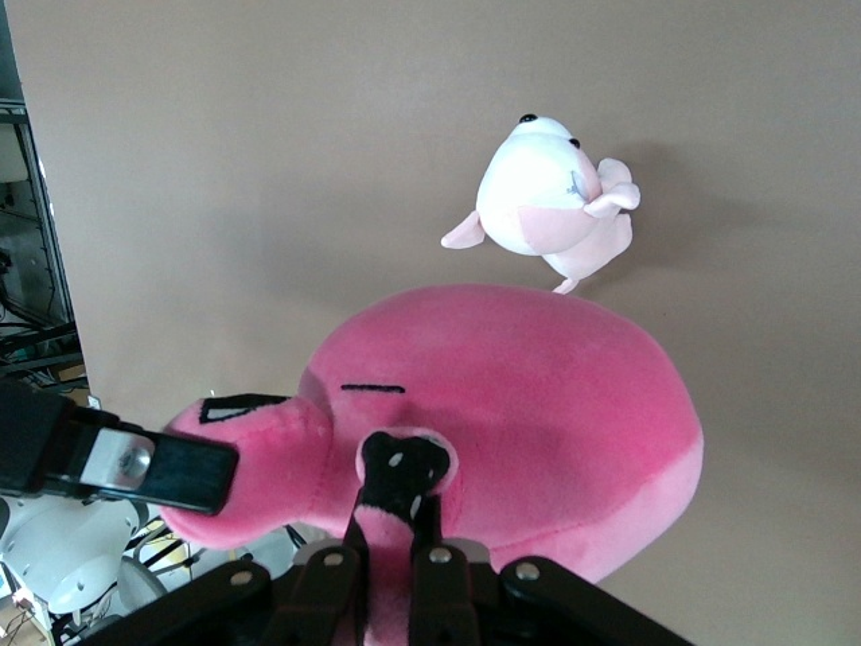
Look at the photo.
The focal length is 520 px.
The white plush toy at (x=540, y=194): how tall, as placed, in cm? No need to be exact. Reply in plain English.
Its top is 17 centimetres up.

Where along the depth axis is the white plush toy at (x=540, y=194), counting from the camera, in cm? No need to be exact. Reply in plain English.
Depth: 40 centimetres.

